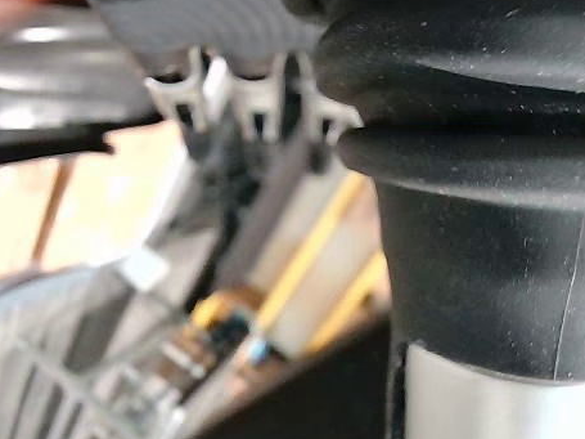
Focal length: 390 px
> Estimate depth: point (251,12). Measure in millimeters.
approx. 96 mm
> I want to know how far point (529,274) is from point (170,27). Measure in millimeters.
approx. 97 mm
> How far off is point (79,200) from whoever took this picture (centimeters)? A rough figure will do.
approx. 46 cm
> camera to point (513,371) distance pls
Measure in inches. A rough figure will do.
approx. 3 in
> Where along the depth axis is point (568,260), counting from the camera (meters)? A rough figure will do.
approx. 0.07 m
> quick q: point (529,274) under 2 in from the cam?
no
